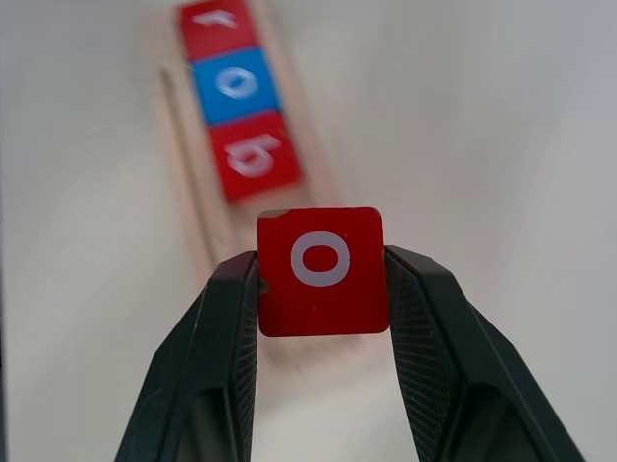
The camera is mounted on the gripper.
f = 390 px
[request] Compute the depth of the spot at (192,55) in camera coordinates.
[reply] around 17.6 cm
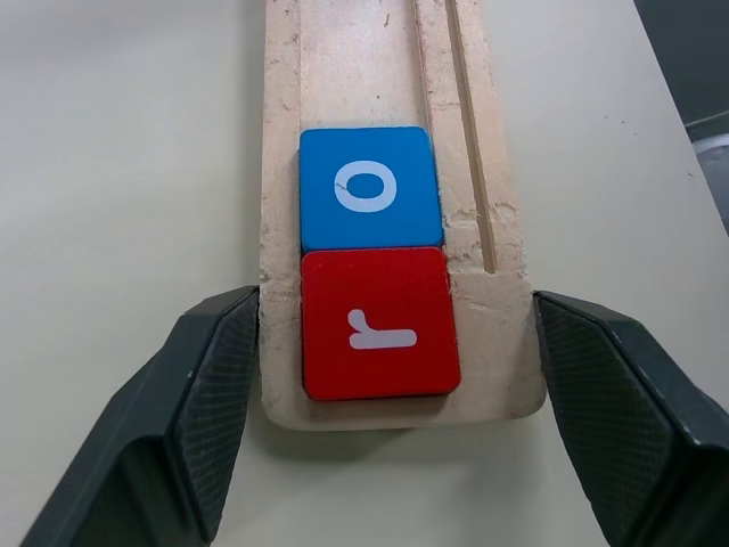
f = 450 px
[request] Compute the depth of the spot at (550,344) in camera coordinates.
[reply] around 9.5 cm
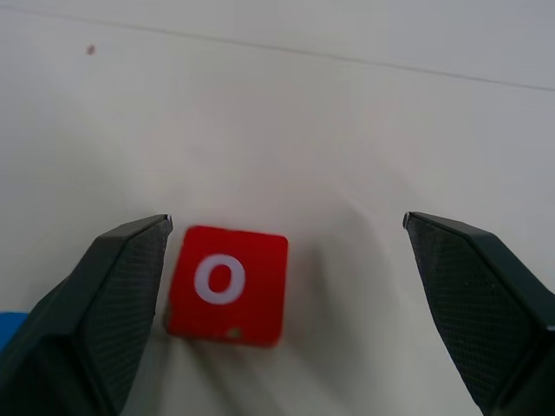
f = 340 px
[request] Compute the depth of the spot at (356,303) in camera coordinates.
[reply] around 10.8 cm
